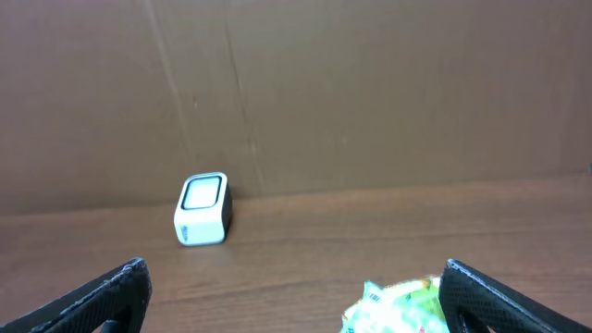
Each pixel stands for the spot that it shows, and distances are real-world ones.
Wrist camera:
- dist the point at x=122, y=205 to the point at x=63, y=34: 0.398 meters
- camera depth of the point at x=521, y=255: 0.418 meters
- which nearer the point at x=366, y=157 vs the point at x=344, y=43: The point at x=344, y=43
- the point at x=122, y=205 observed depth: 0.753 meters
